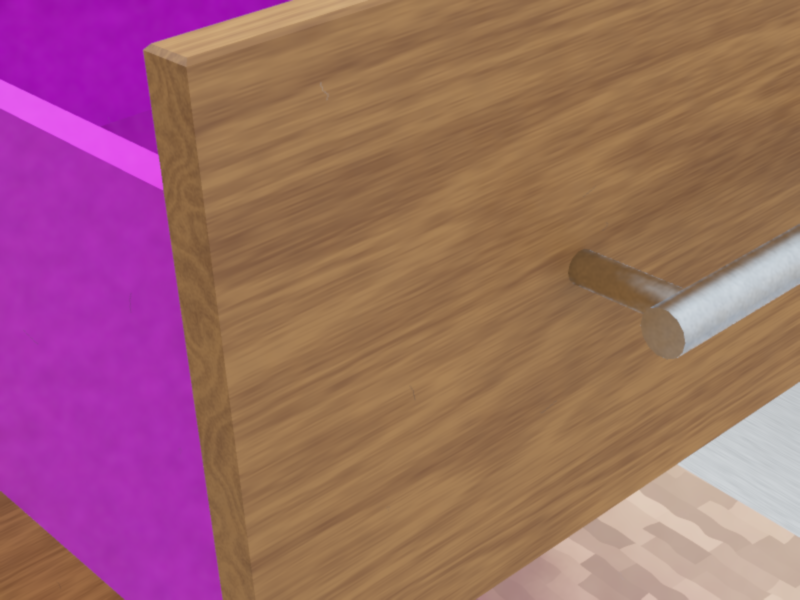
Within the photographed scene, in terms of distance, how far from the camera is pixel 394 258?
262 millimetres

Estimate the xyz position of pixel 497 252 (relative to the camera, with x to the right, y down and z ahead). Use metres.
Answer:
(0.019, -0.009, 0.281)

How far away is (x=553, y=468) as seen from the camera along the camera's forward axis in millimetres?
320

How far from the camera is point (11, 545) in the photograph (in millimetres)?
464

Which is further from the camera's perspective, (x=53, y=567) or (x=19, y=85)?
(x=19, y=85)

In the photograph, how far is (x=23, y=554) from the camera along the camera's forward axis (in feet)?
1.54

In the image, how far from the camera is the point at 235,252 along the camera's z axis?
235mm

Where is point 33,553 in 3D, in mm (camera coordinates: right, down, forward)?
(-121, 84, 471)

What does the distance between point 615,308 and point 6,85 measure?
0.14 meters

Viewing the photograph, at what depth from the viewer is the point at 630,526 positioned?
24.53 inches

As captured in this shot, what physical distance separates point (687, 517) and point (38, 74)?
1.089ft

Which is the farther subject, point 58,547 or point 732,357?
point 58,547

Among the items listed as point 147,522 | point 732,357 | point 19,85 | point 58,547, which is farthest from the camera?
point 19,85

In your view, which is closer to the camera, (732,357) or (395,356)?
(395,356)

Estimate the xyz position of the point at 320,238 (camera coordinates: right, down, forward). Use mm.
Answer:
(-14, -11, 247)

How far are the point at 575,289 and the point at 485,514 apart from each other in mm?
53

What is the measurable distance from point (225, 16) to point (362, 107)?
370 millimetres

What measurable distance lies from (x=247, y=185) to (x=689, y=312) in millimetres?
93

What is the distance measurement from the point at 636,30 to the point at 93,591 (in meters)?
0.30

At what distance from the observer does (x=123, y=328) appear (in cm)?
27.2

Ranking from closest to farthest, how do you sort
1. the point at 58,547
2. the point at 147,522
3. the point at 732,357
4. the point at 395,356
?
the point at 395,356 < the point at 147,522 < the point at 732,357 < the point at 58,547

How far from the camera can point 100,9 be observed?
0.56 m

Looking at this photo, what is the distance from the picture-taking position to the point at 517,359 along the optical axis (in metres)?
0.30
